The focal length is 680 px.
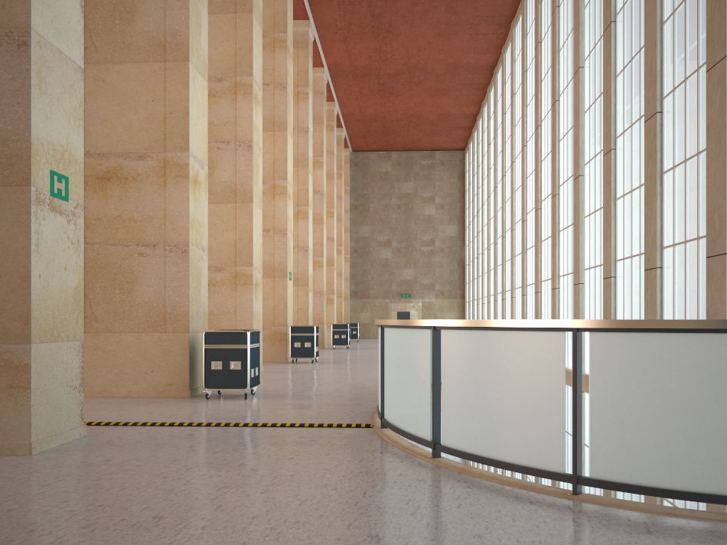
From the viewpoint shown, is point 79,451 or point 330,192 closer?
point 79,451

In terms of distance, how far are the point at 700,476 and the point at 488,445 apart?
2247 millimetres

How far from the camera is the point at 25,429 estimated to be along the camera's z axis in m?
8.78

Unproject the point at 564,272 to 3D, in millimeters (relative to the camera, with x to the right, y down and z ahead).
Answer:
(7288, -7, 24567)

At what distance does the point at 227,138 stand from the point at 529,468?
17.9 m

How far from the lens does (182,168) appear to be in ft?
51.5

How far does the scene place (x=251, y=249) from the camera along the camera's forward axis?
2217cm

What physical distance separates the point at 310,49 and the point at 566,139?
17246 millimetres

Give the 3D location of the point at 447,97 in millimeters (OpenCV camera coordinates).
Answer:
(5876, -12200, 48359)

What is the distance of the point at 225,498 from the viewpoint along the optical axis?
6564mm

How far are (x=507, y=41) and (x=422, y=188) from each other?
83.8 feet

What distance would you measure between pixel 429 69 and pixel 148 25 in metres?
29.3

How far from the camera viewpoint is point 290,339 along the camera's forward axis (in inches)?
1071

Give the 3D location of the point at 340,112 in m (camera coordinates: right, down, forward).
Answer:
(-1.73, -11.89, 51.40)

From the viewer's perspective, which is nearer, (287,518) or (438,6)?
(287,518)

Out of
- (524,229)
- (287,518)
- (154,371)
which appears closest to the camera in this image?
(287,518)

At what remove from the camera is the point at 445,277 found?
205 ft

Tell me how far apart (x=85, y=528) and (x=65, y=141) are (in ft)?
20.5

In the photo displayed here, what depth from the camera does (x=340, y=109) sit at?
5118cm

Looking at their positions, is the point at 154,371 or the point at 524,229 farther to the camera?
the point at 524,229

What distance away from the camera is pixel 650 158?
1584 centimetres

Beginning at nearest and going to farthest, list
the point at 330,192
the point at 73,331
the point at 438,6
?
the point at 73,331, the point at 438,6, the point at 330,192

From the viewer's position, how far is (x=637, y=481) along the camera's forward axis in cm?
624
